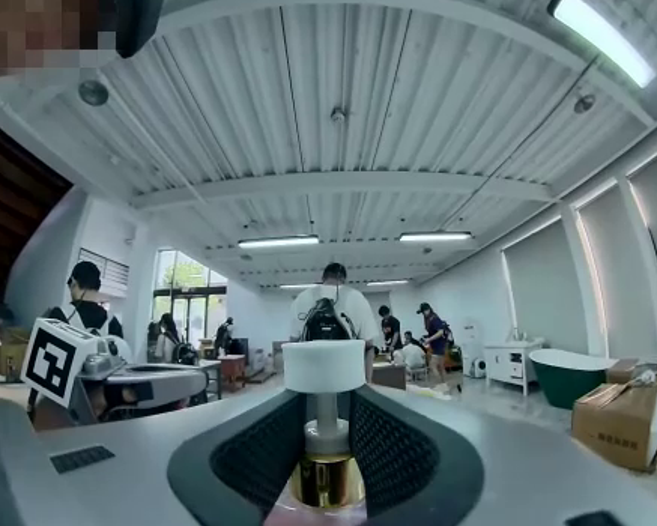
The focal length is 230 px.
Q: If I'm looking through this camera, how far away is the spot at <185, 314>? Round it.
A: ~18 feet.
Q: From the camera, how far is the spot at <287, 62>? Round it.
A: ~4 feet.
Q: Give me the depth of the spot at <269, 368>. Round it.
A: ~18 feet.
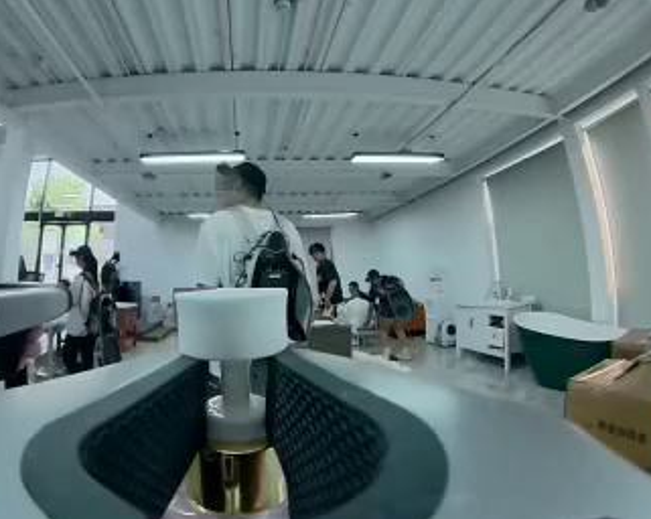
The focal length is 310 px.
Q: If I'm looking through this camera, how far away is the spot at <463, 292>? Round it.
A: ~16 feet.
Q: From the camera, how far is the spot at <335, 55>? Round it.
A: ~7 feet.
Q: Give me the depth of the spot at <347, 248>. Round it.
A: ~19 feet.
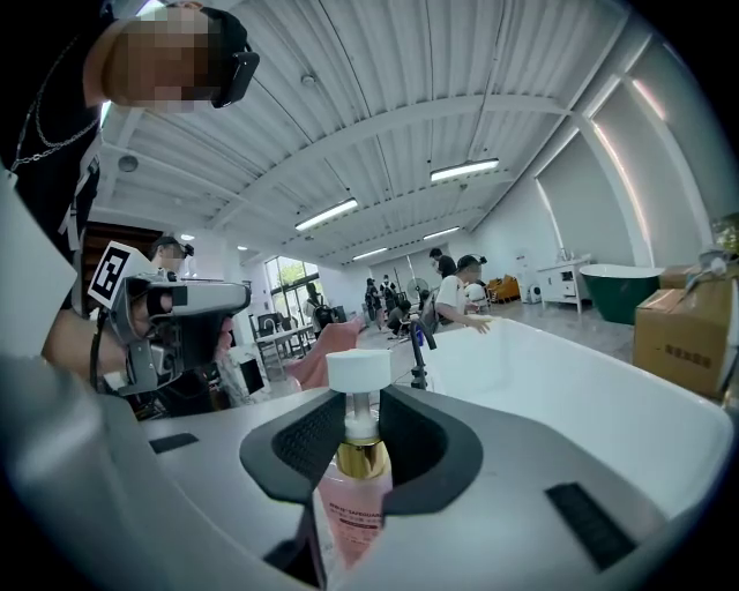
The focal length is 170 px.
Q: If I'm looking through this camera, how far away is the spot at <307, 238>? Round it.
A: ~11 feet.
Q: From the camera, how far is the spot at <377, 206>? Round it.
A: ~11 feet.
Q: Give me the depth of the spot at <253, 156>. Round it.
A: ~5 feet.
